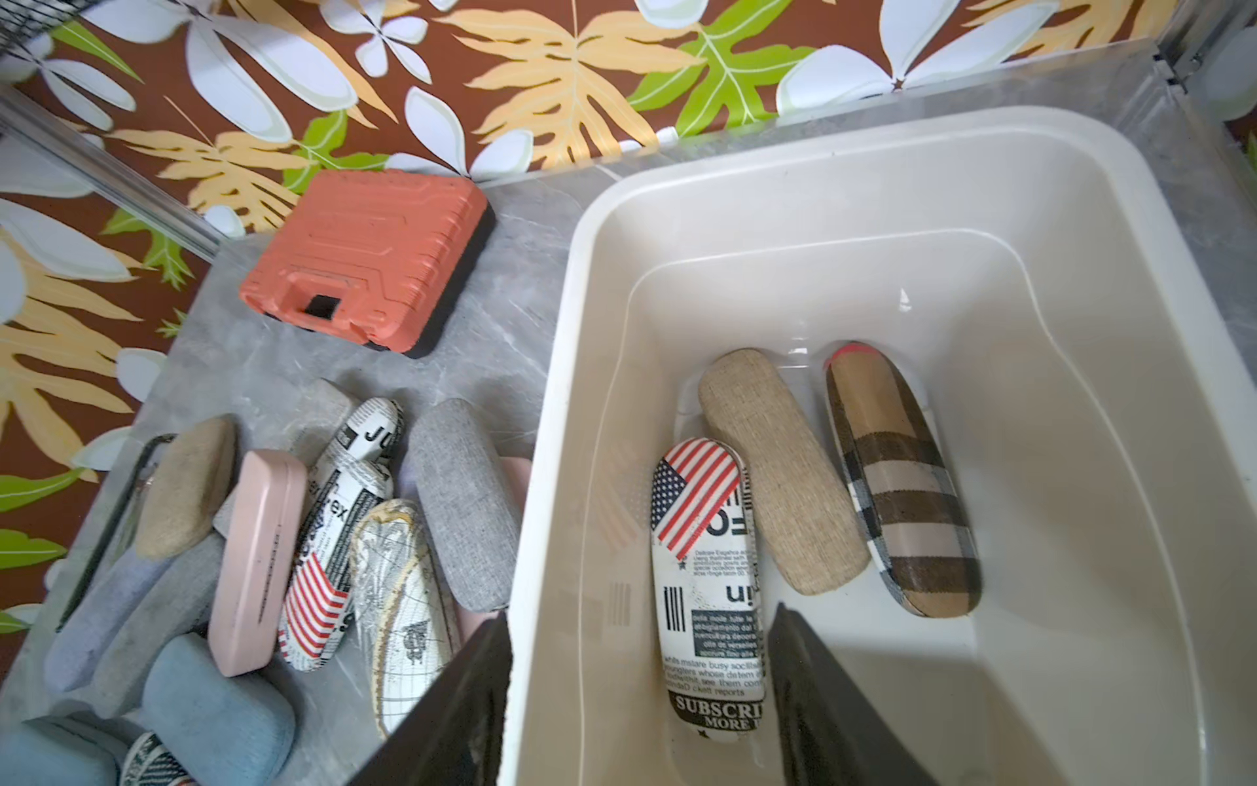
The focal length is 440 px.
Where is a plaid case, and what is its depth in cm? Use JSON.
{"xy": [898, 477], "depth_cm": 24.9}
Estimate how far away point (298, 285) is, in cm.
49.5
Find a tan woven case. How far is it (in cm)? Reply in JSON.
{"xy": [776, 469], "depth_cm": 28.6}
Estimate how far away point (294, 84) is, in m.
0.490
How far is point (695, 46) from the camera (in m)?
0.429
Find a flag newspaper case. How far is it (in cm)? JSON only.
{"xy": [708, 578], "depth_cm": 26.5}
